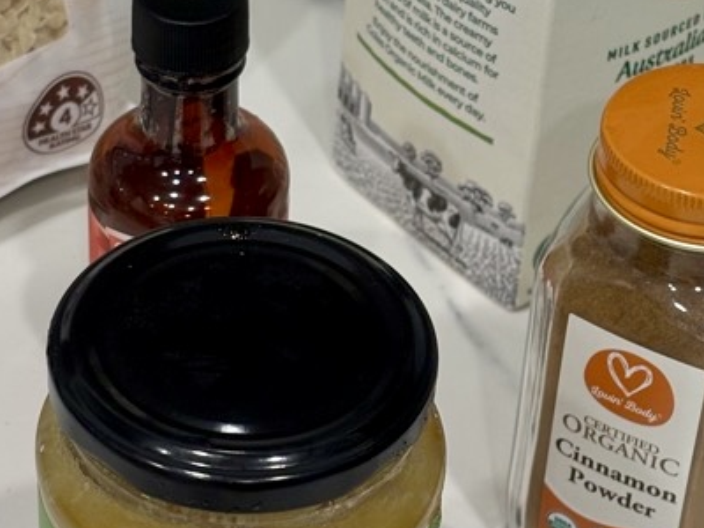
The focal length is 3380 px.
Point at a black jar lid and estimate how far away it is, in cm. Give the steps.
Pixel: (240, 365)
Edge pixels: (48, 361), (433, 368)
Apparent span = √((433 − 48)² + (368 − 361)²) = 385 px
Real span ≈ 7.5 cm
Depth = focal length × real span / apparent span = 3380 × 7.5 / 385 = 65.8 cm
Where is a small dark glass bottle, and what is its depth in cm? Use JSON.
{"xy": [183, 111], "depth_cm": 78.7}
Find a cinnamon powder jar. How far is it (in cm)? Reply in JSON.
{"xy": [676, 340], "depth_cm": 72.6}
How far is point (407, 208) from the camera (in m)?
0.879
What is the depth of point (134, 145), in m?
0.798
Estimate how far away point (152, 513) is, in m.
0.648
